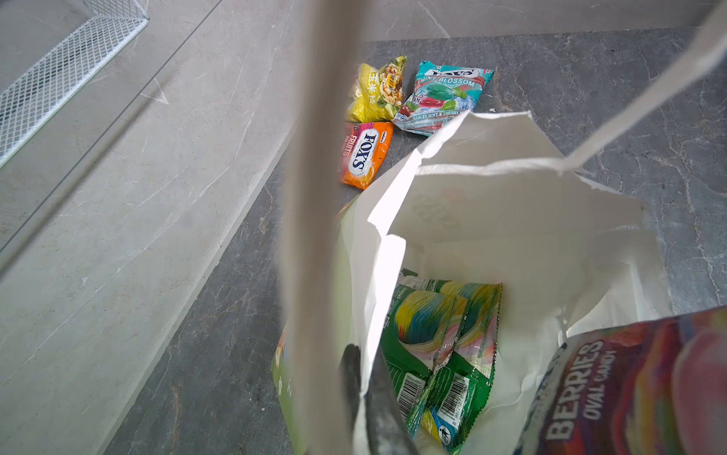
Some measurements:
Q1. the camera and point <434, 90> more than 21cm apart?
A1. Yes.

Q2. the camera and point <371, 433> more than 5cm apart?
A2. Yes.

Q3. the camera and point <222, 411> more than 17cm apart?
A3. Yes.

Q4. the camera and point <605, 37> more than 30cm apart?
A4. Yes.

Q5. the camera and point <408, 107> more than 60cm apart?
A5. No.

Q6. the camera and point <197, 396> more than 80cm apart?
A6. No.

